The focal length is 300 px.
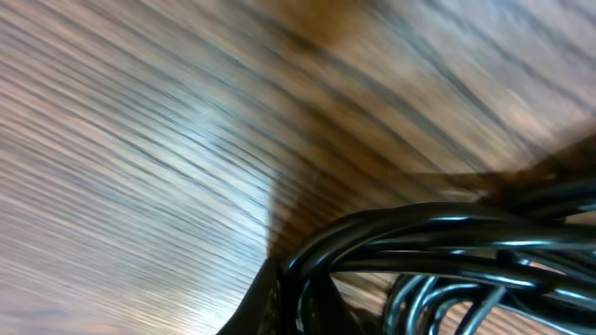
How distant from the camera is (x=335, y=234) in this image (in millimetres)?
80

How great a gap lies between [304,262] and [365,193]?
27 millimetres

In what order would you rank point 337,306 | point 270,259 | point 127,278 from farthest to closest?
point 127,278
point 270,259
point 337,306

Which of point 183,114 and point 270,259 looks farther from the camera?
point 270,259

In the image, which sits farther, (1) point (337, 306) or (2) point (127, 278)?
(2) point (127, 278)

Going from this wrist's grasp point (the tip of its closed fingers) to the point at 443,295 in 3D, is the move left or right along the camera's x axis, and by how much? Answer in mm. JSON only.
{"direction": "right", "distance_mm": 44}

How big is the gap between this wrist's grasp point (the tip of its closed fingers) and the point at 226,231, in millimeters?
26

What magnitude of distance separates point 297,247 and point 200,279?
0.042m

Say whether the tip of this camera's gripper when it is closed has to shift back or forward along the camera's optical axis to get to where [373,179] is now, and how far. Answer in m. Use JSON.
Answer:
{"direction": "back", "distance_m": 0.023}

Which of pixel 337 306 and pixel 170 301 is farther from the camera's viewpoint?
pixel 170 301

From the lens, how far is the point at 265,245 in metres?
0.091

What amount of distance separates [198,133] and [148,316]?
0.327 feet

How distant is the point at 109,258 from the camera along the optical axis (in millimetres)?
105

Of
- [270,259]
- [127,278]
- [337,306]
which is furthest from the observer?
[127,278]

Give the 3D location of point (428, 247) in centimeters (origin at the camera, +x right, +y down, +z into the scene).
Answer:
(3.3, 2.0, 7.7)

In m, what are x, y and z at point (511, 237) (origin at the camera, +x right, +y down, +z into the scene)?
(0.049, 0.016, 0.069)

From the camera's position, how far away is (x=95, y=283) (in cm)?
11.6

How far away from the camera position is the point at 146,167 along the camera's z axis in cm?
7.8

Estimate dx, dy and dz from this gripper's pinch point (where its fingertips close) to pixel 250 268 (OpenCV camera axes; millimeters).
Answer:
(-15, -1, 3)

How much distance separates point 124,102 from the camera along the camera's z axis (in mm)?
67

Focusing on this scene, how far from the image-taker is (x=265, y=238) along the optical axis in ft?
0.292

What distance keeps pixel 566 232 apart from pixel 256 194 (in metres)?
0.072

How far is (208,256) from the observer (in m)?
0.097

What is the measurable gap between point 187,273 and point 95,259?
3.3cm

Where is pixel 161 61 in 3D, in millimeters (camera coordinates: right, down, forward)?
(-28, -22, 62)

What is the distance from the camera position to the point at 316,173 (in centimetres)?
7.3
